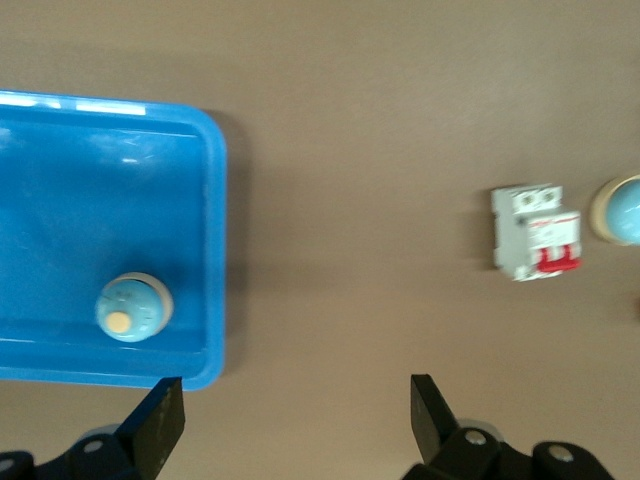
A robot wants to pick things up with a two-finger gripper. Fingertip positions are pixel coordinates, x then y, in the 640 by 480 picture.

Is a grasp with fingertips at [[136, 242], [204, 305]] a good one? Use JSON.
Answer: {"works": false, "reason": "misses"}

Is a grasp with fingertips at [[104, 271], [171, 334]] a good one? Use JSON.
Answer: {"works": true}

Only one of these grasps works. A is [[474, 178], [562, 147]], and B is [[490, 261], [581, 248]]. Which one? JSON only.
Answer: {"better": "B", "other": "misses"}

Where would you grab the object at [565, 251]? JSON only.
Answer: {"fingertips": [[492, 228], [579, 233]]}

